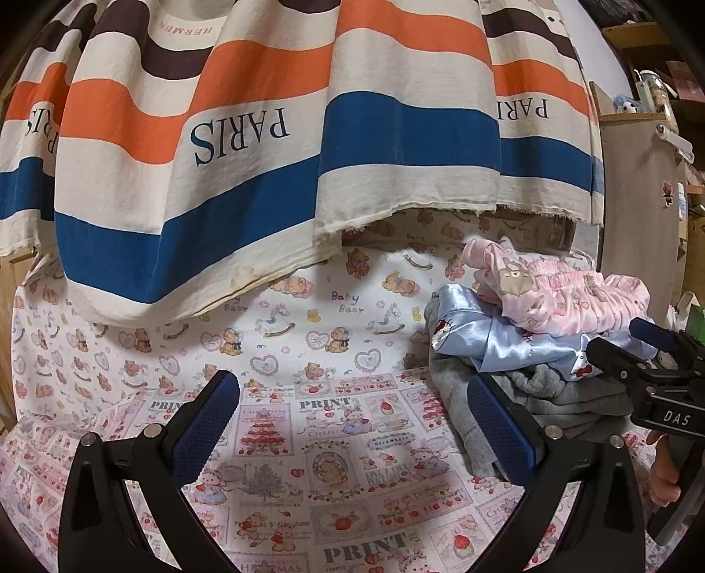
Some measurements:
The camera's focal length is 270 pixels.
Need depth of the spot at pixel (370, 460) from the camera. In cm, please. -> 19 centimeters
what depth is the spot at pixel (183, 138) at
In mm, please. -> 154 millimeters
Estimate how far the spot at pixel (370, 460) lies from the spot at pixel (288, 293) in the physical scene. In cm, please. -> 19 centimeters
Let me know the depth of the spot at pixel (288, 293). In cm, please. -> 29 centimeters
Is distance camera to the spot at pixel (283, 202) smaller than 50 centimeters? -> Yep
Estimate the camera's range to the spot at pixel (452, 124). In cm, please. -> 22 centimeters
